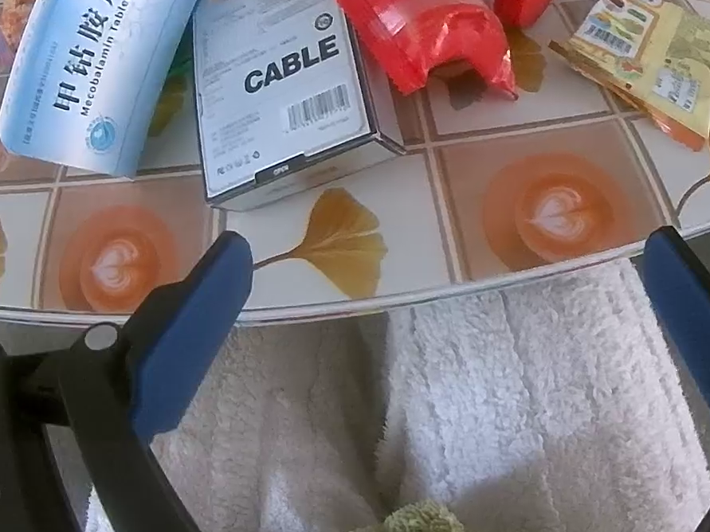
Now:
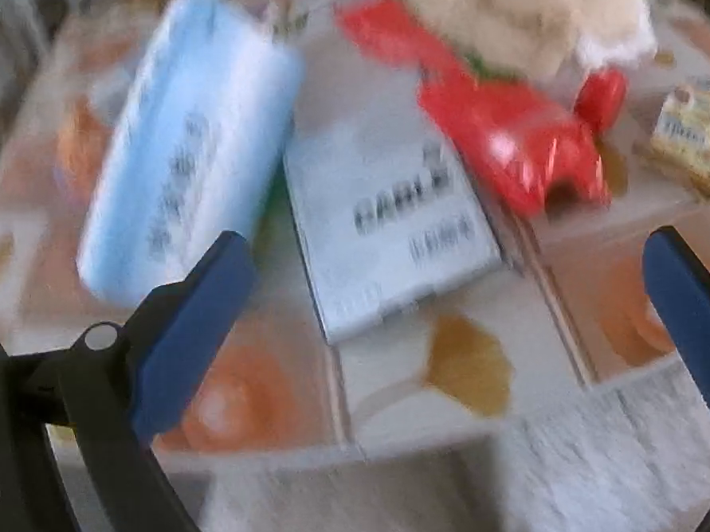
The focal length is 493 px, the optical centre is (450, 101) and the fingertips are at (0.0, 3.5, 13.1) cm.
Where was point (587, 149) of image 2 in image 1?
[491, 36]
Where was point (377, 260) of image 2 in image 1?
[260, 126]
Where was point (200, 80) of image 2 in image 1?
out of view
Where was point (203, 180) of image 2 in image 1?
[109, 39]
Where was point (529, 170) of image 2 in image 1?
[415, 46]
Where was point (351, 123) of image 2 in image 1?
out of view
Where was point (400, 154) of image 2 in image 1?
[295, 21]
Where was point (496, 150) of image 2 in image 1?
[384, 23]
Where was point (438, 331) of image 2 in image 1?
[321, 205]
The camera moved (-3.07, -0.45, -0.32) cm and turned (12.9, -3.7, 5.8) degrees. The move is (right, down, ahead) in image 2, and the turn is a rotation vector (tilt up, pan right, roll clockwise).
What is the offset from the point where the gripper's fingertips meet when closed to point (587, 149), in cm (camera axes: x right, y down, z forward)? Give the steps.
In image 1: (491, 36)
Lens distortion: too large to triangulate
Estimated depth ≈ 20.5 cm
Right of the camera ≈ 5.9 cm
Down from the camera ≈ 2.1 cm
Offset = (right, down, depth) − fingertips = (5.9, 2.1, 20.5) − (0.0, 3.5, 13.1) = (5.9, -1.4, 7.4) cm
Between the fingers? no
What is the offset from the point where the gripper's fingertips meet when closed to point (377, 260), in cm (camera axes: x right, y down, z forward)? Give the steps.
In image 1: (260, 126)
Lens distortion: too large to triangulate
Estimated depth ≈ 17.6 cm
Right of the camera ≈ -2.7 cm
Down from the camera ≈ 6.0 cm
Offset = (right, down, depth) − fingertips = (-2.7, 6.0, 17.6) − (0.0, 3.5, 13.1) = (-2.7, 2.5, 4.5) cm
Between the fingers? no
